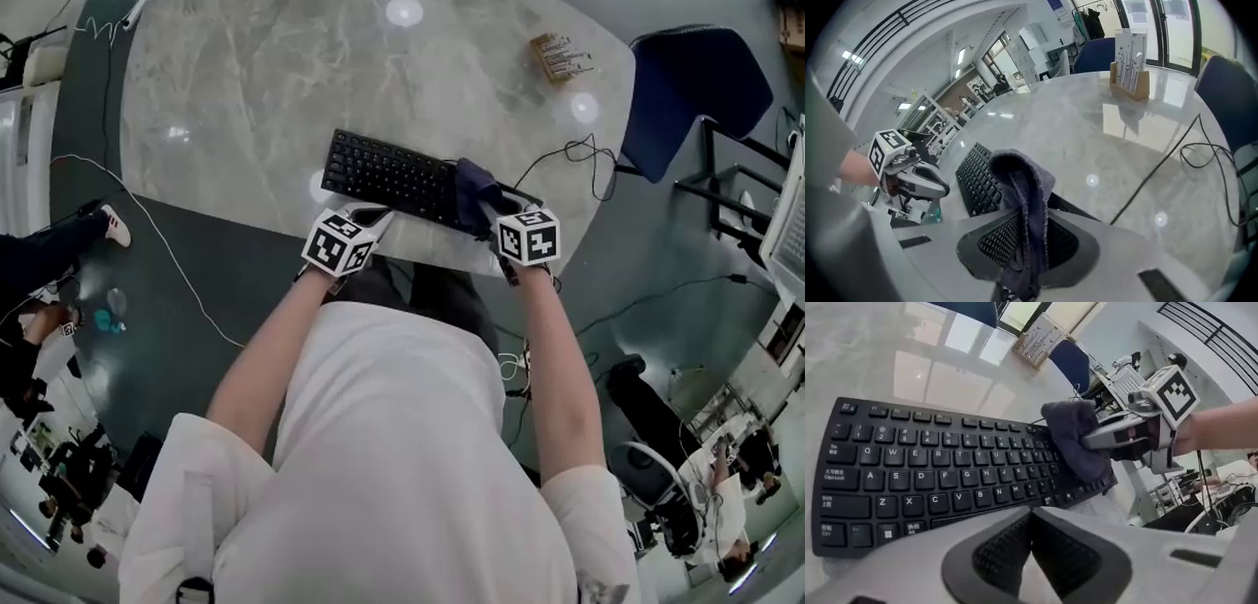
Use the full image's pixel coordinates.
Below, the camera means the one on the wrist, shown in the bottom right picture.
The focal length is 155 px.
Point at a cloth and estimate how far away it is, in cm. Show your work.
Position in the image: (1072, 434)
Edge pixels: (1066, 401), (1089, 484)
Size in pixels = √((1089 − 1066)² + (484 − 401)²) = 86 px
True size ≈ 13.4 cm
Distance = focal length × true size ÷ size in pixels = 155 × 13.4 ÷ 86 = 24.2 cm
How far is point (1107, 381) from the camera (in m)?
1.38
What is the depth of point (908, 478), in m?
0.10
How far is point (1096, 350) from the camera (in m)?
3.56
